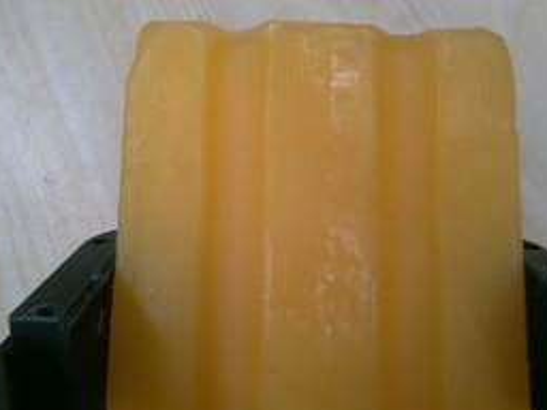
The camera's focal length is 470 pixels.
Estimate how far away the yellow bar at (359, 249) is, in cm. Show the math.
True size: about 6.8 cm
Edge pixels: (118, 249), (520, 249)
Apparent size = 520 - 118 = 402 px
Depth = focal length * true size / apparent size = 470 * 6.8 / 402 = 8.0 cm
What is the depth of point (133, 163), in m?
0.079
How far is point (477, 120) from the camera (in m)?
0.080
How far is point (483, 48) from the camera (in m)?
0.082
